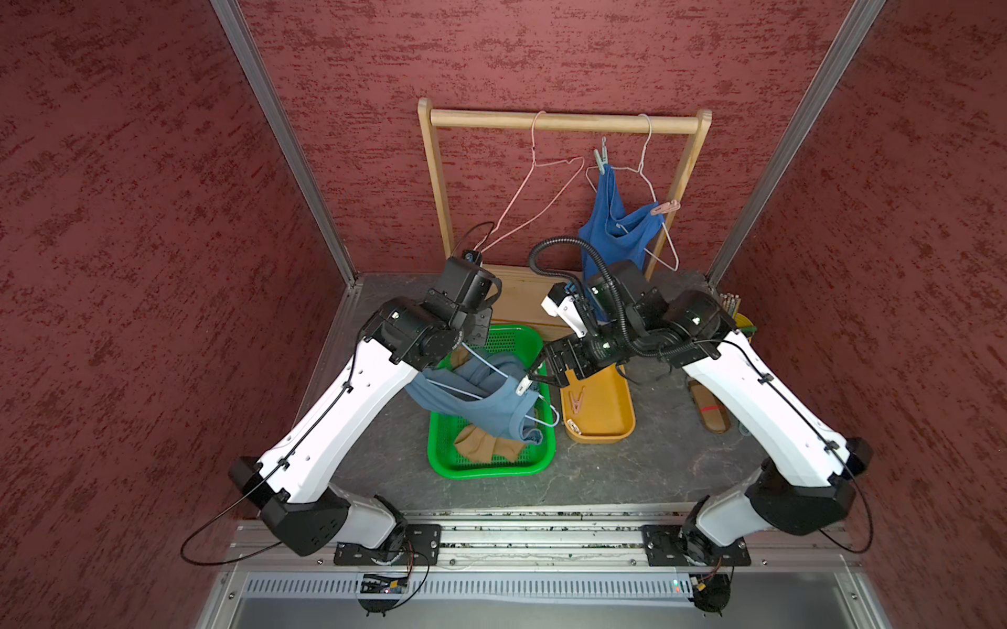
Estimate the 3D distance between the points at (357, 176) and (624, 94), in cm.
68.3
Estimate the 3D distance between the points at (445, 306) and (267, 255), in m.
0.61
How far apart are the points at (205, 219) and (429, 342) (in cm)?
56.3
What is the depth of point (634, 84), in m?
0.82
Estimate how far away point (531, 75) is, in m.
0.80
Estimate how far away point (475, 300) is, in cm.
50.4
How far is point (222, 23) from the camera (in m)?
0.72
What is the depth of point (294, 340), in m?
0.95
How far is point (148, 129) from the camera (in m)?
0.58
